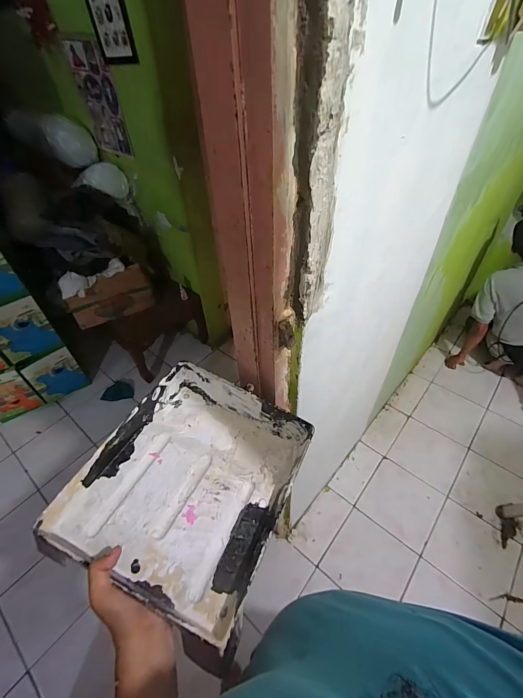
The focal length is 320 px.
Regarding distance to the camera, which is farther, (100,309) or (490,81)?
(100,309)

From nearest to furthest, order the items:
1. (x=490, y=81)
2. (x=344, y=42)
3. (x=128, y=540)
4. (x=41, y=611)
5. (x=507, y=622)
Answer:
(x=344, y=42) < (x=128, y=540) < (x=490, y=81) < (x=507, y=622) < (x=41, y=611)

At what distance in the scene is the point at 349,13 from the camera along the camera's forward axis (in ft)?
0.954

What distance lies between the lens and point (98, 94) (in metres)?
1.560

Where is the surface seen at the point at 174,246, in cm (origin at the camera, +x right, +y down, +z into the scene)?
(-52.4, -62.2, 195.7)

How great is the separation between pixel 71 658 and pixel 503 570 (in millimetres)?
1751

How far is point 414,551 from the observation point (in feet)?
4.427

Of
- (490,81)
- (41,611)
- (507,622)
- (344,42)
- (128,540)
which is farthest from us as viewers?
(41,611)

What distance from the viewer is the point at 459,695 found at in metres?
0.208

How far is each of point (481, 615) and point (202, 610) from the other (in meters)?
1.358

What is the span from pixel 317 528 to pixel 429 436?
0.764 meters

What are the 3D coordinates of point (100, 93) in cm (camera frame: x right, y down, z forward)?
(-76.9, -122.0, 154.7)

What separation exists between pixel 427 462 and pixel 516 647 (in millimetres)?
1548

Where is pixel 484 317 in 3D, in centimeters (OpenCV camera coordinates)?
(116.2, -16.4, 168.7)

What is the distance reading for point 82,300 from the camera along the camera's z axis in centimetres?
164.8

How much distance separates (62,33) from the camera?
5.008 feet

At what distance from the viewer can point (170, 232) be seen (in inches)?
74.90

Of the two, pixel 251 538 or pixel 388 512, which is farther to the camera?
pixel 388 512

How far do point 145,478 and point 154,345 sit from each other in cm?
166.8

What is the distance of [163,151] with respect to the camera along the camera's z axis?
158.5cm

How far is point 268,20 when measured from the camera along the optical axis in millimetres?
261

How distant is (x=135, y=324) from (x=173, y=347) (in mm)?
335

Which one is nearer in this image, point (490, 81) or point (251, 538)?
point (251, 538)
